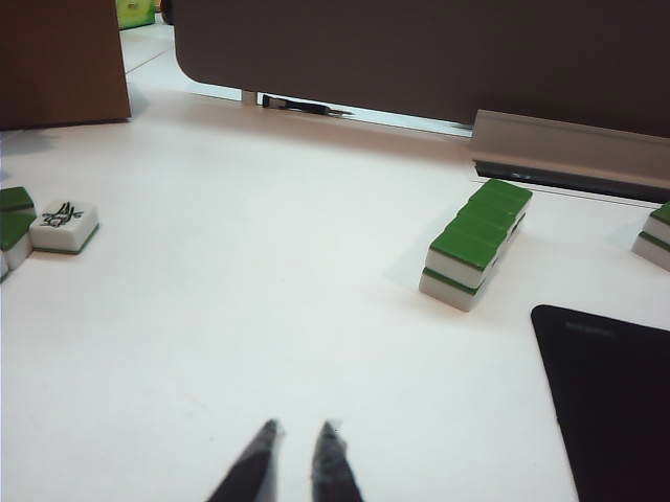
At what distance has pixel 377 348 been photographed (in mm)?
322

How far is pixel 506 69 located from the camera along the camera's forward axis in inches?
24.88

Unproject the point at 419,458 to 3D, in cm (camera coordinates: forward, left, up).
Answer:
(25.8, -4.1, -11.2)

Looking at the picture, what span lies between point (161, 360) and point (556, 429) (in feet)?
0.791

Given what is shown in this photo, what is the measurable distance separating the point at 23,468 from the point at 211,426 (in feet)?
0.288

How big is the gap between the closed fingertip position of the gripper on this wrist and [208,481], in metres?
0.166

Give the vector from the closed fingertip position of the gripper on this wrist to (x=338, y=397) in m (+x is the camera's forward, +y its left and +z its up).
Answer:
(0.189, -0.006, -0.049)

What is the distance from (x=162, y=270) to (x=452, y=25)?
475 mm

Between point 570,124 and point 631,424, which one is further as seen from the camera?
point 570,124

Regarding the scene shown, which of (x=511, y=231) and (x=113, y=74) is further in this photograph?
(x=113, y=74)

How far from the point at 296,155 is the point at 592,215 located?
347mm

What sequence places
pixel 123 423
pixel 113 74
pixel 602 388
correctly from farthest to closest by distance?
pixel 113 74, pixel 602 388, pixel 123 423

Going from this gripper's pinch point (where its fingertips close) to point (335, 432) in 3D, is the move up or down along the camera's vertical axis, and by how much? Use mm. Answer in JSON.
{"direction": "down", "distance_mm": 62}

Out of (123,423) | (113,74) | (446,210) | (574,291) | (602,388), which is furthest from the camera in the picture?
(113,74)

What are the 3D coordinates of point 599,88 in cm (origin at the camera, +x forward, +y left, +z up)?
(63.5, -33.9, 21.8)

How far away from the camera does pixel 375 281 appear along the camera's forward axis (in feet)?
1.261

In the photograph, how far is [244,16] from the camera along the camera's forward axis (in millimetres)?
622

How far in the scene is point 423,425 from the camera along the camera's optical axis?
0.276 metres

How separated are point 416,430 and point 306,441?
63 mm

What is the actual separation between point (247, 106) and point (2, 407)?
21.04 inches

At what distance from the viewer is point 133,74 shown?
0.741 m

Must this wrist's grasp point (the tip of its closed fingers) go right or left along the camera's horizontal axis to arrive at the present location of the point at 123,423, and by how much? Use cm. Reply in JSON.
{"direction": "left", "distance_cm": 10.7}

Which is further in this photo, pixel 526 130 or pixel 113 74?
pixel 526 130

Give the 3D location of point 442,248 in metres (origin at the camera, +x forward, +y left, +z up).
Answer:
(0.356, -0.074, 0.003)

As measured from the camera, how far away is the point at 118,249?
14.80 inches

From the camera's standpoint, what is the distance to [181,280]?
1.161 feet

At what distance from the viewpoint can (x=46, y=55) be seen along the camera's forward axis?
1.647 feet
